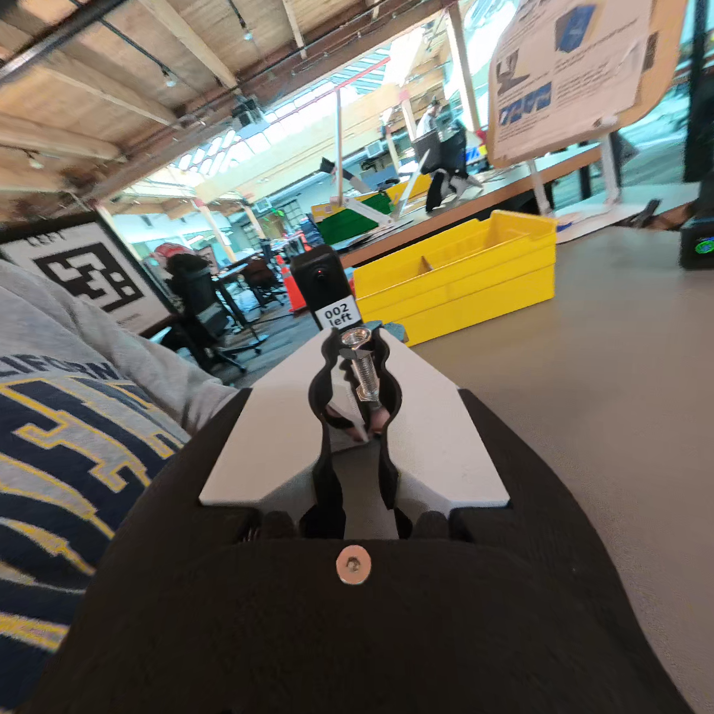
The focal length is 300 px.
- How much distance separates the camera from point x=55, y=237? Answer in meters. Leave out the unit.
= 0.652
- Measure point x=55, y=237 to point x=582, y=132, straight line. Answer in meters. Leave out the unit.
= 1.050
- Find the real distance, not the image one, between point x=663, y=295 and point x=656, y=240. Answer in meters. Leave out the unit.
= 0.175
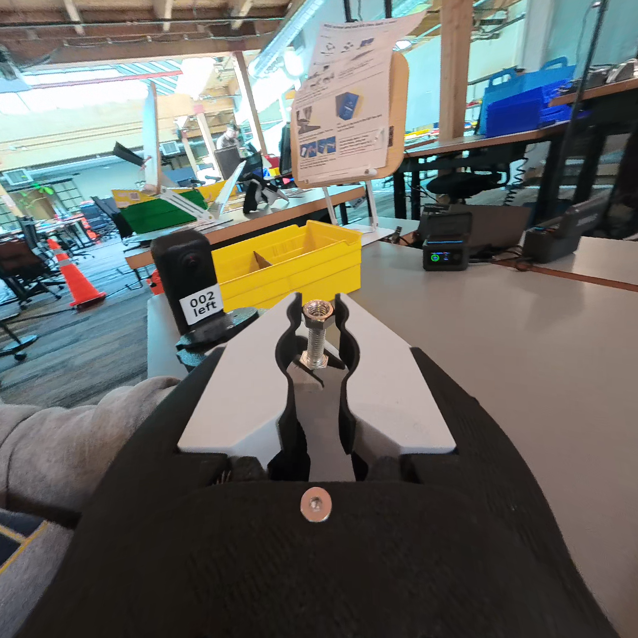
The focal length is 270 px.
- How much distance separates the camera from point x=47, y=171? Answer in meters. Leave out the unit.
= 4.860
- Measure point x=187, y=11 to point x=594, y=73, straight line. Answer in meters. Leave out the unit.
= 6.189
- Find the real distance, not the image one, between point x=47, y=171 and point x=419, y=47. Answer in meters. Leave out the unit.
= 6.521
